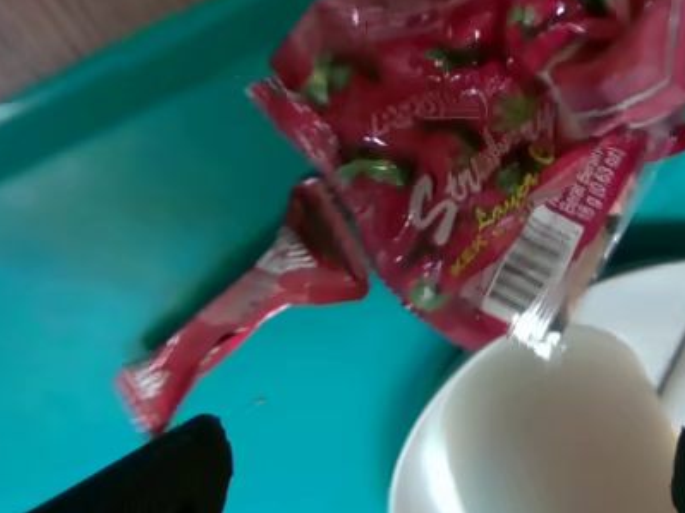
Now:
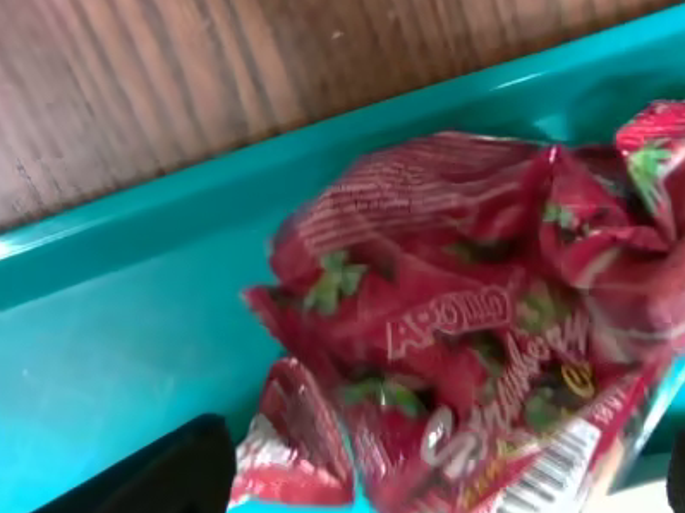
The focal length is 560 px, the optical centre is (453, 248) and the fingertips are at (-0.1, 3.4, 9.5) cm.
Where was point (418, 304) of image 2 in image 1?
[400, 99]
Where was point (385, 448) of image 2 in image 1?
[380, 217]
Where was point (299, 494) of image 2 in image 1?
[325, 294]
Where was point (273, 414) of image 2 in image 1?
[297, 226]
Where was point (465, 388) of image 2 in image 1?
[441, 158]
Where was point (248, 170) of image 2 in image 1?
[245, 0]
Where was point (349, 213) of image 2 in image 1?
[333, 20]
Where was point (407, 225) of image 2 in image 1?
[387, 31]
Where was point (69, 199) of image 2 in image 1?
[98, 46]
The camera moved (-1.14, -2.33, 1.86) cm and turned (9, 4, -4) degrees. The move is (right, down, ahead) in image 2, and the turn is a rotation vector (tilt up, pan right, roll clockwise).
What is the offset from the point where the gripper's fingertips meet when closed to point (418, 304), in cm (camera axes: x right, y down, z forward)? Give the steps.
Match in image 1: (400, 99)
Lens distortion: small
Corrected for the turn = (400, 99) rotated by (-9, -4, 4) degrees = (370, 185)
Shift in y = 185 − 304 = -119 px
Pixels from centre = 185 − 248 = -63 px
Depth = (focal length × move down − pixels from centre × move ahead) / shift = (560 × (-2.33) − (-63) × 1.86) / (-119) = (-1304.8 − (-117.18)) / (-119) = -1187.62 / (-119) = 10.0 cm
Right of the camera = (x − centre x) × depth / focal length = (418 − 453) × 10.0 / 560 = -0.6 cm
Down from the camera = (y − centre y) × depth / focal length = (304 − 248) × 10.0 / 560 = 1.0 cm
Offset = (right, down, depth) − fingertips = (-0.6, 1.0, 10.0) − (-0.1, 3.4, 9.5) = (-0.5, -2.4, 0.5) cm
Between the fingers? no
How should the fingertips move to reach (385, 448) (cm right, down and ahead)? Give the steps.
Match in image 1: (380, 217)
Lens distortion: small
Corrected for the turn = (380, 217) rotated by (-9, -4, 4) degrees = (339, 299)
Shift in y = 299 − 448 = -149 px
Pixels from centre = 299 − 248 = 51 px
Depth = (focal length × move down − pixels from centre × move ahead) / shift = (560 × (-2.33) − 51 × 1.86) / (-149) = (-1304.8 − 94.86) / (-149) = -1399.66 / (-149) = 9.4 cm
Right of the camera = (x − centre x) × depth / focal length = (385 − 453) × 9.4 / 560 = -1.1 cm
Down from the camera = (y − centre y) × depth / focal length = (448 − 248) × 9.4 / 560 = 3.4 cm
Offset = (right, down, depth) − fingertips = (-1.1, 3.4, 9.4) − (-0.1, 3.4, 9.5) = (-1.0, 0.0, -0.1) cm
Between the fingers? yes
